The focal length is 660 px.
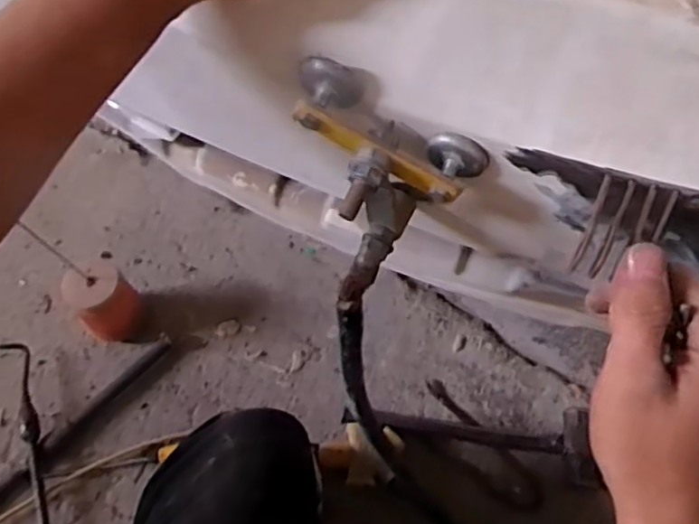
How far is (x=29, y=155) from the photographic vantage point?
295mm

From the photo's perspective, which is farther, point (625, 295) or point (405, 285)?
point (405, 285)

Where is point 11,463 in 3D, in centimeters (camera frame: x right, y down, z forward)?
(-47.5, 28.3, 92.2)

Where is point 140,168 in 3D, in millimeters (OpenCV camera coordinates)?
(-379, -170, 1185)

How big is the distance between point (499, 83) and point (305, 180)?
198 millimetres

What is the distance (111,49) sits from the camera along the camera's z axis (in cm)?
30.5

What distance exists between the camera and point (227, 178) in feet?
1.733

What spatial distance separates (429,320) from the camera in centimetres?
104.2

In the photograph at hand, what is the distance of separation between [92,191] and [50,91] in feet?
3.023

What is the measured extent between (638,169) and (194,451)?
0.537 meters

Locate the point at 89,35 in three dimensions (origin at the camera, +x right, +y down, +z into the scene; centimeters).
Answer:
(-11.9, -10.4, 29.8)

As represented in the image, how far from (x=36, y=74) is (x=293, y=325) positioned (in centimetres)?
77.0

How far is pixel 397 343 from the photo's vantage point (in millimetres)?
1019

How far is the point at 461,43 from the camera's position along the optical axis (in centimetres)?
30.7

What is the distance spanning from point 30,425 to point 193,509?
0.426m

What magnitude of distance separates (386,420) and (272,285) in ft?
0.935

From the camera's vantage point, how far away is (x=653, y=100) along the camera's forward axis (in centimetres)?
29.4

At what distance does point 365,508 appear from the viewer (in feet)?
2.905

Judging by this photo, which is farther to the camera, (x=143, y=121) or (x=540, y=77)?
(x=143, y=121)

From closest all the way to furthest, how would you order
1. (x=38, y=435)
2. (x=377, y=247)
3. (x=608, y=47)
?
(x=608, y=47) → (x=377, y=247) → (x=38, y=435)

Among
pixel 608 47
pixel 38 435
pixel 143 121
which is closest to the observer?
pixel 608 47

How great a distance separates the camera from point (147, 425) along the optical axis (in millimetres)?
957

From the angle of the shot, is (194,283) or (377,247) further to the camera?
(194,283)
